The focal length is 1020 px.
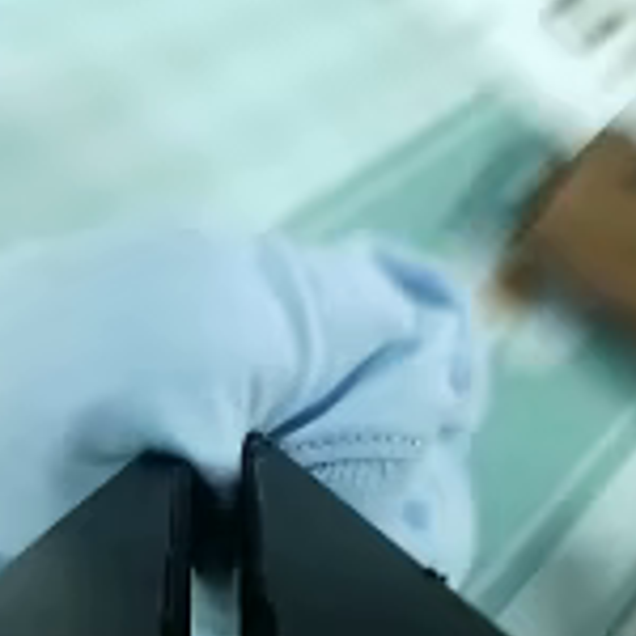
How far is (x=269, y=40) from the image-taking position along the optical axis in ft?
2.280

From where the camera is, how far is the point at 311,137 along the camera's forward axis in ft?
2.207

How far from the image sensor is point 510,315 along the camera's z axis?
68.0 cm

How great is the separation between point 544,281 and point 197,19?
11.52 inches

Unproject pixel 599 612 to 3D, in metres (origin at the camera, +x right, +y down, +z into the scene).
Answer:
(0.162, 0.170, 0.604)

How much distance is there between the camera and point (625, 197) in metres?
0.625

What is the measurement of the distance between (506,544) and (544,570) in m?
0.026

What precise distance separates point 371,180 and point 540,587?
0.275 meters

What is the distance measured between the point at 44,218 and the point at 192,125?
129 mm

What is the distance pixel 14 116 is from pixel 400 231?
0.253 m

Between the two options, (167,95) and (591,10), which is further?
(591,10)

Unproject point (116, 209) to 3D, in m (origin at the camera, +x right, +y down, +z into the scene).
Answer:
(-0.117, -0.063, 0.585)

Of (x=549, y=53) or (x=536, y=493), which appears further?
(x=549, y=53)

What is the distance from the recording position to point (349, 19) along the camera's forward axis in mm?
739

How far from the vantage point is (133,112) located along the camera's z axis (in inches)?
24.74

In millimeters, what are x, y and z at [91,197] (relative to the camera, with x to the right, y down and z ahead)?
(-131, -70, 582)

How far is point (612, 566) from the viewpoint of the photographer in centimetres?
62.1

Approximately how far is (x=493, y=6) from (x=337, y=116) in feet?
0.691

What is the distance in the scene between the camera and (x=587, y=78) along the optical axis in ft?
2.731

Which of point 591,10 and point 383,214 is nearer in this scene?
point 383,214

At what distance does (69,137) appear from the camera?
597 mm
